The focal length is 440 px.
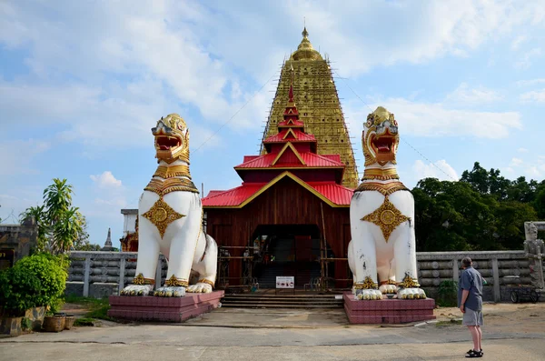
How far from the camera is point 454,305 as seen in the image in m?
11.9

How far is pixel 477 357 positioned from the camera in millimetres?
4895

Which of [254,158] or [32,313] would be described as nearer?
[32,313]

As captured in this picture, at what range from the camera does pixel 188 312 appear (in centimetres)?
909

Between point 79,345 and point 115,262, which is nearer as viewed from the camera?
point 79,345

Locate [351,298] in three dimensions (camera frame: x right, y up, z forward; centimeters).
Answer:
(163, -245, 910)

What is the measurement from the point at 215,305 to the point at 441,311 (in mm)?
5589

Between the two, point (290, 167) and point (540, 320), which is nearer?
point (540, 320)

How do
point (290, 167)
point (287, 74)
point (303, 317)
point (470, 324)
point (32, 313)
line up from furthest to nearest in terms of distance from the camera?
point (287, 74) → point (290, 167) → point (303, 317) → point (32, 313) → point (470, 324)

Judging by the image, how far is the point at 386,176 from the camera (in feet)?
30.9

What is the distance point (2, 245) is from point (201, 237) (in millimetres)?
4127

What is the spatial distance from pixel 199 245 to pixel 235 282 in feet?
13.8

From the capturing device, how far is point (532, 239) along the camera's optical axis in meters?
12.7

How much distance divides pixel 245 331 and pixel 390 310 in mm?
2861

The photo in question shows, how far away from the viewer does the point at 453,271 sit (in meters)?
12.9

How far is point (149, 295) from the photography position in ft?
29.9

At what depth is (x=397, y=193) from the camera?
920 centimetres

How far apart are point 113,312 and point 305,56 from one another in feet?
93.5

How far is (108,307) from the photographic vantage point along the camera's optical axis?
9930mm

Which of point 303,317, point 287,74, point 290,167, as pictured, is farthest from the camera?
point 287,74

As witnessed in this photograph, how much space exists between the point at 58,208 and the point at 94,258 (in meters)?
4.71

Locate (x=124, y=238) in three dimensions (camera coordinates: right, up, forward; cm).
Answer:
(-972, -383, 2883)

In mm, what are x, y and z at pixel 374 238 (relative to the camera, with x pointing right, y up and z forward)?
(2126, -1210, 9109)
